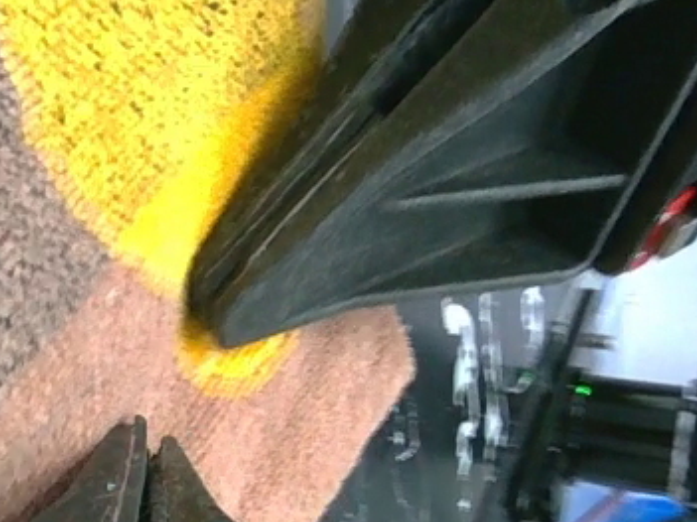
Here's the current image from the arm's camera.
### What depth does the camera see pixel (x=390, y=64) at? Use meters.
Around 0.152 meters.

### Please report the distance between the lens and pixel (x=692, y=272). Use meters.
I'd say 0.763 meters.

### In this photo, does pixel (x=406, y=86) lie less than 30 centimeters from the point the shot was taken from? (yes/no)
yes

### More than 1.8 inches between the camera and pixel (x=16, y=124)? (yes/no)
yes

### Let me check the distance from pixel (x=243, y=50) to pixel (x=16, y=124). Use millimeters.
Around 56 millimeters, point to point.

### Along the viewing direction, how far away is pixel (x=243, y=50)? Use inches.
It's roughly 5.9 inches from the lens.

